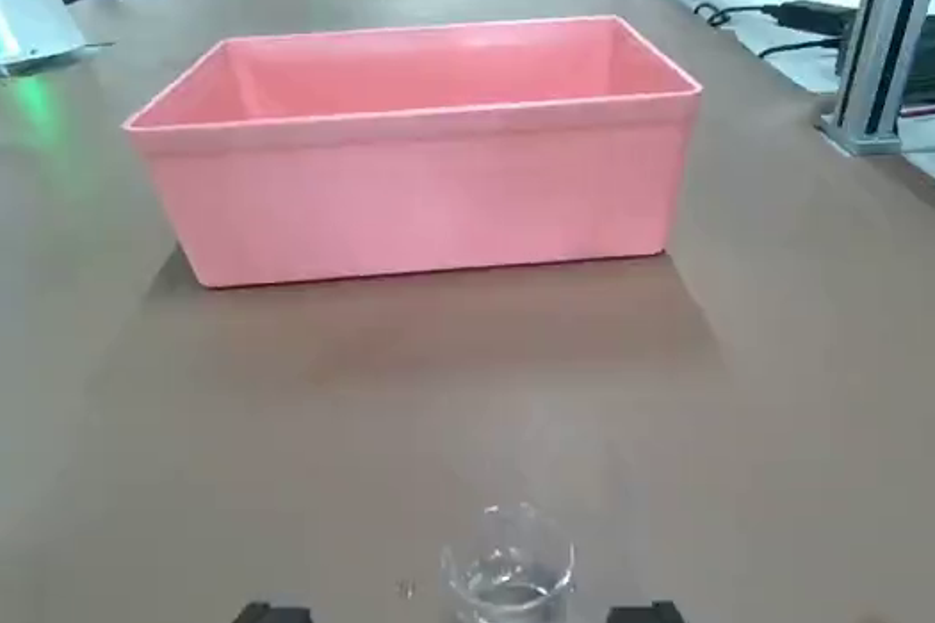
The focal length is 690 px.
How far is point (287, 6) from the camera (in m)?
1.303
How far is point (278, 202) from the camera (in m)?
0.395
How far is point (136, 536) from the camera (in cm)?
27.7
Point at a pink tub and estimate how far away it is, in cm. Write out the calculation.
Location: (373, 152)
Edge pixels: (151, 167), (688, 133)
Size in the image = √((688 - 151)² + (167 - 133)²) = 538 px
Real size ≈ 29.9 cm
Depth = focal length · real size / size in the image = 690 · 29.9 / 538 = 38.3 cm
